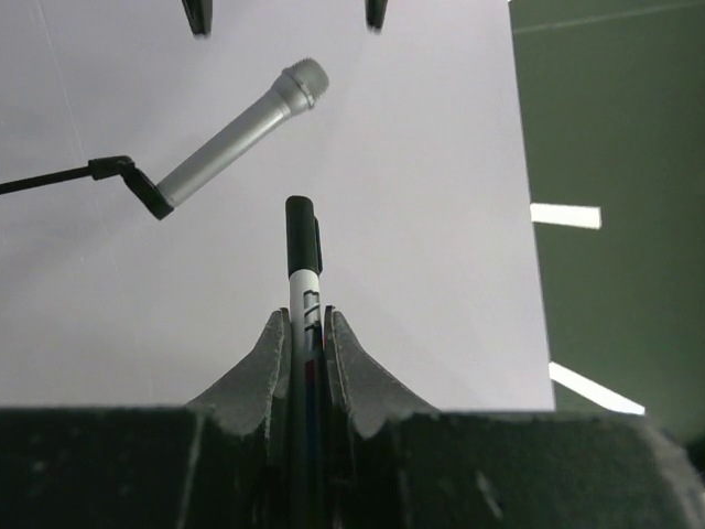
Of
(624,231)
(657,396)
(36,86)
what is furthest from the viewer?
(657,396)

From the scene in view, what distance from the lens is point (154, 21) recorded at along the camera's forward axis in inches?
24.43

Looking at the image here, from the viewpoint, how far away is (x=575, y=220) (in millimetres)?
1054

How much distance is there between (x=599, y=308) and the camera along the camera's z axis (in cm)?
112.6

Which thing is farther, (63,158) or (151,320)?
(151,320)

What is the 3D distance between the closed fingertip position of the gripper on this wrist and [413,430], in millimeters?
117

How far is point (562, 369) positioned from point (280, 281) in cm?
73.8

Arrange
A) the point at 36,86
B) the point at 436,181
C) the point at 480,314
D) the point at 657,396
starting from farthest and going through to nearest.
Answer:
the point at 657,396
the point at 480,314
the point at 436,181
the point at 36,86

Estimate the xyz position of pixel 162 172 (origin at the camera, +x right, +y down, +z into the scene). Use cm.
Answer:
(-26.9, -13.0, 65.3)

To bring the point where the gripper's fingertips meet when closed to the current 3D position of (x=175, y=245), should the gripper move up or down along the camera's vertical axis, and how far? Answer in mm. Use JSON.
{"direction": "up", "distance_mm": 45}

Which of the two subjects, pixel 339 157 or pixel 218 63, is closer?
pixel 218 63

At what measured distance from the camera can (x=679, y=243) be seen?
3.826 ft

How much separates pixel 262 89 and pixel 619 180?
809 millimetres

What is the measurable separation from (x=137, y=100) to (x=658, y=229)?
112.1cm

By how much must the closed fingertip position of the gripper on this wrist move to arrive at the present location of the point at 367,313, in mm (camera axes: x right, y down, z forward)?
(36, 64, 643)

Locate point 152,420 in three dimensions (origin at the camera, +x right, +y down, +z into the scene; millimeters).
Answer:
(-14, 11, 33)

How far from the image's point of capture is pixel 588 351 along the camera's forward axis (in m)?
1.14

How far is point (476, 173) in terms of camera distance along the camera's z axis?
823mm

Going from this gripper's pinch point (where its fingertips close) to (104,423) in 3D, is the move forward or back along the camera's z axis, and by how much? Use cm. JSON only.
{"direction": "back", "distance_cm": 11.7}

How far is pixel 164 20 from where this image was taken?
2.050 ft

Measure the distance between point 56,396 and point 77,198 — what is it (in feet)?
0.92

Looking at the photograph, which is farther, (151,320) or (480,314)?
(480,314)

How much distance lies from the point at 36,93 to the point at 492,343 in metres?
0.82

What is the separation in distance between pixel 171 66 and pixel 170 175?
9.68 inches

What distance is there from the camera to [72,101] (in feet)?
1.97

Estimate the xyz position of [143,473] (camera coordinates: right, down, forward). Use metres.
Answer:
(-0.014, 0.014, 0.030)

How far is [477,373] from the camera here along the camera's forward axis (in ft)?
2.92
